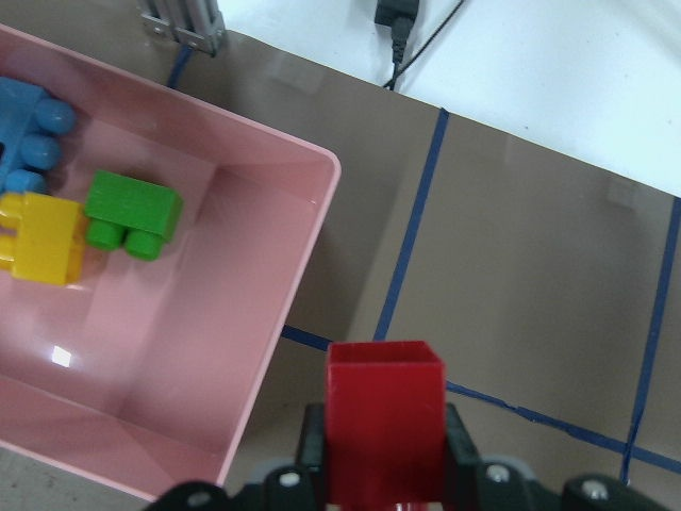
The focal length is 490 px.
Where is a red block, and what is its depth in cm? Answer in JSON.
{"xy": [384, 421], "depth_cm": 13.5}
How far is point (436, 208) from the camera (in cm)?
44.2
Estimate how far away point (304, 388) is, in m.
0.407
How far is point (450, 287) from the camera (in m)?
0.432
